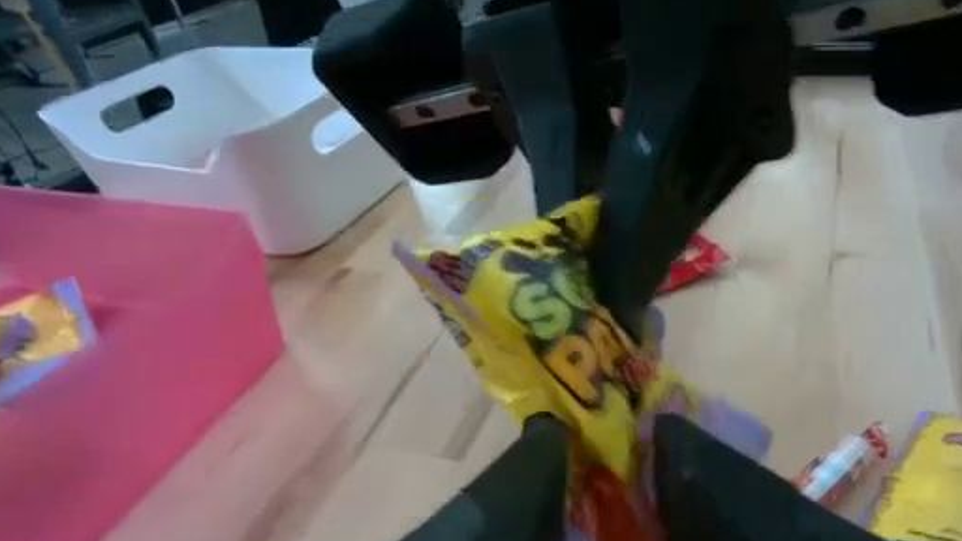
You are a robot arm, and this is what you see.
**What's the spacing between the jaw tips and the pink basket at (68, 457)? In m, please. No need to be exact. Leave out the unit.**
0.20

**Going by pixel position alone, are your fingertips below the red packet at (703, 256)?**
yes

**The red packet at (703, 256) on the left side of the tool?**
no

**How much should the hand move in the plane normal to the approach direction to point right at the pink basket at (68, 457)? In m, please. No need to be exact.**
left: 0.18, down: 0.05

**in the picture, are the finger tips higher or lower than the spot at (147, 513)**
higher

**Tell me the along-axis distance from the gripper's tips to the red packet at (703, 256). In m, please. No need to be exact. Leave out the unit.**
0.21

